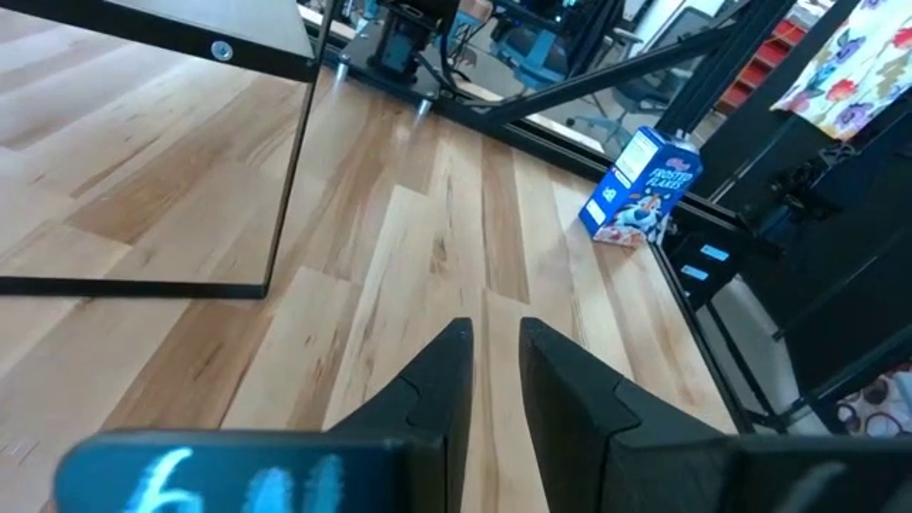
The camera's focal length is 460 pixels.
Question: Assuming camera axes x right, y down, z forward, what's the position vector of the black frame bar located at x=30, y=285 with respect to the gripper fingertips, in millimeters?
Answer: (-219, -7, 113)

